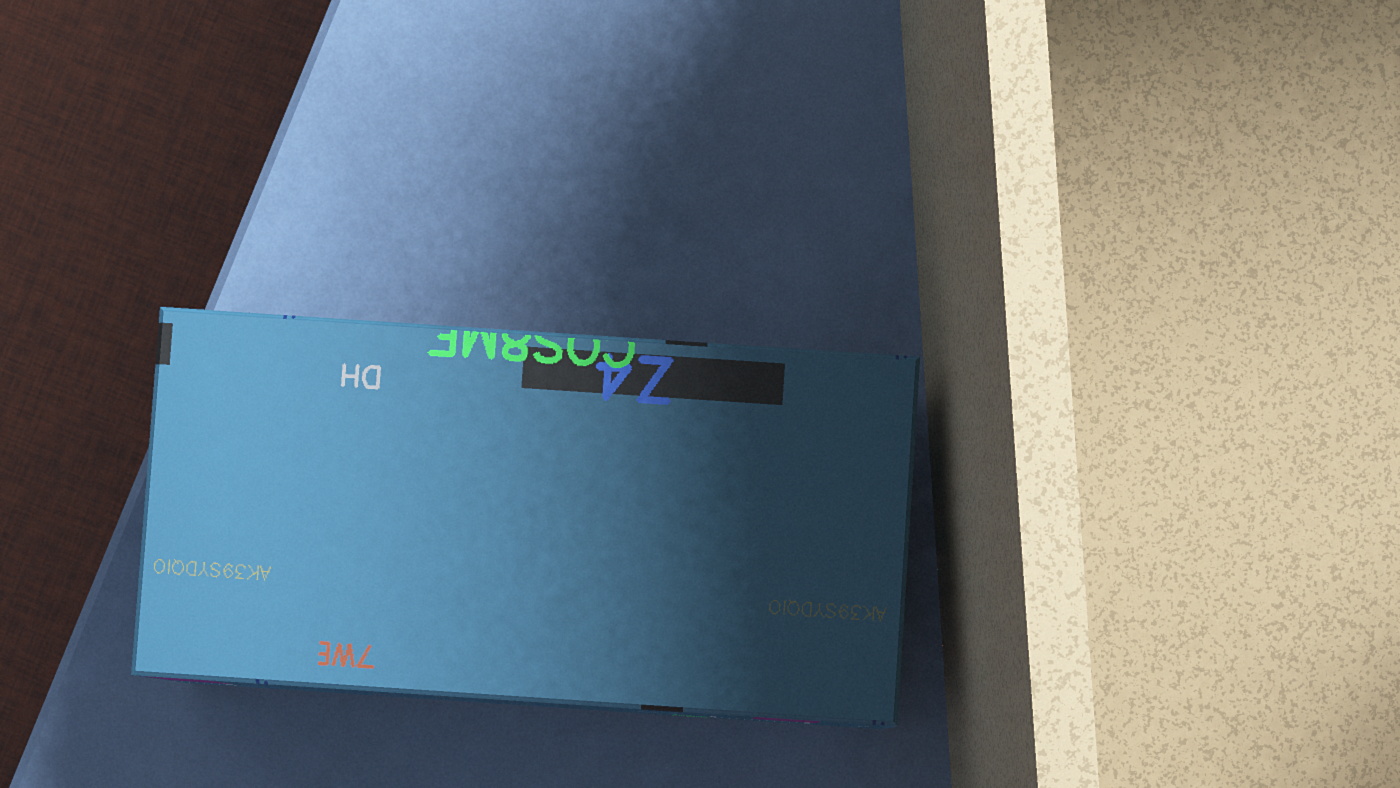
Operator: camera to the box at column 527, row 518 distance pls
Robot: 712 mm
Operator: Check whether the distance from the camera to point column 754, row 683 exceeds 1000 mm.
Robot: No
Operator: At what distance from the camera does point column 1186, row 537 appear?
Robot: 784 mm
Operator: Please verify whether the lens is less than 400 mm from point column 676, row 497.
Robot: No
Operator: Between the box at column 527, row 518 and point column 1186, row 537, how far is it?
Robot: 142 mm
